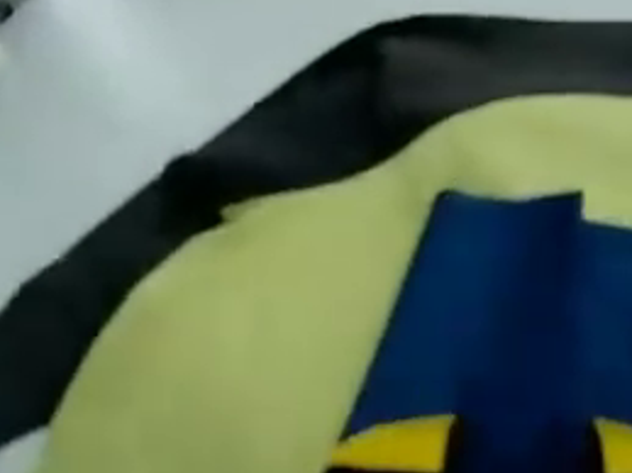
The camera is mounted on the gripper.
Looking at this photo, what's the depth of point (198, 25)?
15.7 inches
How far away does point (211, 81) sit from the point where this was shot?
12.6 inches
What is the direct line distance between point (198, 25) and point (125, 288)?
10.0 inches
